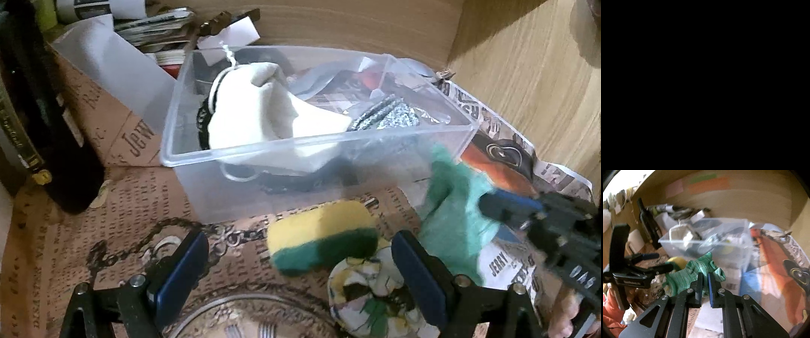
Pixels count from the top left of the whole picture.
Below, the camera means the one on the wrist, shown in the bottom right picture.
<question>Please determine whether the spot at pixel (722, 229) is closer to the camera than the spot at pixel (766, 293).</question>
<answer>No</answer>
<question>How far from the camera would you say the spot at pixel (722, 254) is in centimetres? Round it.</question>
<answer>17 centimetres</answer>
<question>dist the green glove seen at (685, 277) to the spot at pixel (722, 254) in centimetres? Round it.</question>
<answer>9 centimetres</answer>
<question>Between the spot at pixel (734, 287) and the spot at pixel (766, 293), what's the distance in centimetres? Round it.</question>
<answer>8 centimetres</answer>
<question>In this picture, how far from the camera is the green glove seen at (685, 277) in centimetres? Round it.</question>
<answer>13 centimetres</answer>
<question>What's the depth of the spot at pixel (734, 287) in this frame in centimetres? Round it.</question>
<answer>15 centimetres</answer>
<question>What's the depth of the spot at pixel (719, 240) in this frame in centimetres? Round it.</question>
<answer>17 centimetres</answer>
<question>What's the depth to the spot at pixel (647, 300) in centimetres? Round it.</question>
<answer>14 centimetres</answer>
